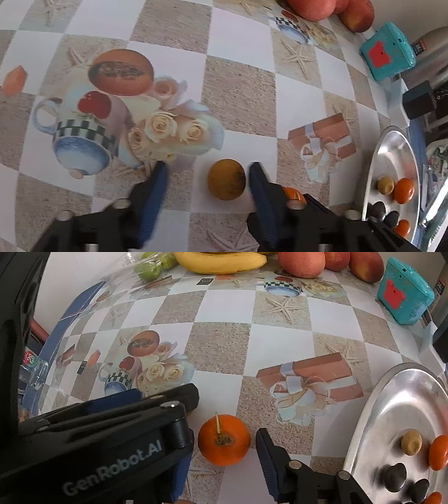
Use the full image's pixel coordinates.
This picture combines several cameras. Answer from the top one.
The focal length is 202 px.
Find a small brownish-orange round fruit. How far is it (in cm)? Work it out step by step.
Location: (226, 184)
Edges: (206, 181), (245, 178)
Span in the image = √((245 - 206)² + (181 - 178)²) = 39 px
Real span ≈ 2.4 cm
Distance from the camera = focal length × real span / span in the image = 202 × 2.4 / 39 = 12.4 cm
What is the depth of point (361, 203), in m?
0.148
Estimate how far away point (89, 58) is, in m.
0.138
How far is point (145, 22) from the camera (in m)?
0.160
